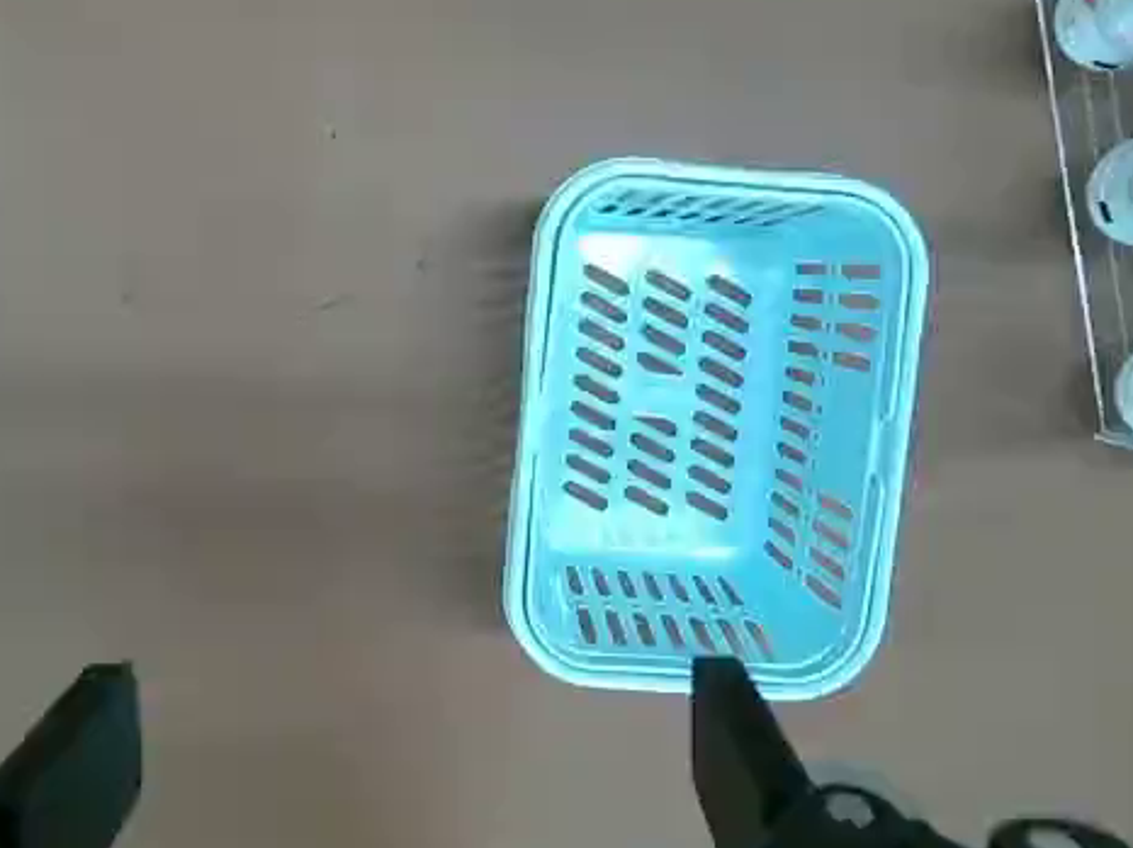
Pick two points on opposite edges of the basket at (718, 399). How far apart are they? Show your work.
True span ~ 19.5 cm
Edge pixels: (523, 414), (906, 448)
Span in pixels = sqrt((906 - 523)**2 + (448 - 414)**2) = 385 px
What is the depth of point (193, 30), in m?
0.610
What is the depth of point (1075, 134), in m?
0.618
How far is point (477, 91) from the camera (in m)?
0.614
